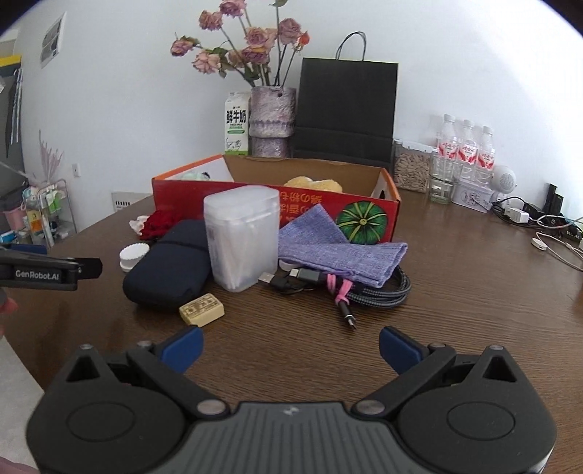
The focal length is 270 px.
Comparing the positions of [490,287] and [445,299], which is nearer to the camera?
[445,299]

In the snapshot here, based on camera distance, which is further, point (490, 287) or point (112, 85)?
point (112, 85)

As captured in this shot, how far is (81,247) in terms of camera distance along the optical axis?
310 mm

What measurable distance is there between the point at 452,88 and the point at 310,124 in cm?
43.1

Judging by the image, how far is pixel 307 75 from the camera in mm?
577

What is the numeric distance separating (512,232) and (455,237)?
0.738 feet

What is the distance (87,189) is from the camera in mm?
1193

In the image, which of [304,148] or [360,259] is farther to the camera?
[304,148]

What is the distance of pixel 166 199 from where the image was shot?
332 mm

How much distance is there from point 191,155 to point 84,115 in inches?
33.04

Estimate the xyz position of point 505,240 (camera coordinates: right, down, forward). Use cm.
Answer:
(41.2, -4.4, 40.4)

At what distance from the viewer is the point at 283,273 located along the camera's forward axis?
0.891 ft

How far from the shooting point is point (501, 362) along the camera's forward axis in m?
0.066

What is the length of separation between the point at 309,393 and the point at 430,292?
17.1 centimetres

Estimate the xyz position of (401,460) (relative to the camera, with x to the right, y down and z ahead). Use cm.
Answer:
(2.0, 3.7, 3.8)

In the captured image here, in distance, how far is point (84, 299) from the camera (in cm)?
21.7

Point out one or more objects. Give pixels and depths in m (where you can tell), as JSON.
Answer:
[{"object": "small tan block", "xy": [201, 309], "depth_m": 0.205}, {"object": "coiled braided cable", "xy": [368, 291]}, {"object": "red cardboard box", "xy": [297, 199], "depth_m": 0.299}, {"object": "frosted plastic container", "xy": [241, 237], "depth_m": 0.218}, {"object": "purple knitted cloth", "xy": [335, 252], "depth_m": 0.258}]

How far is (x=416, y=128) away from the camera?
0.639 metres
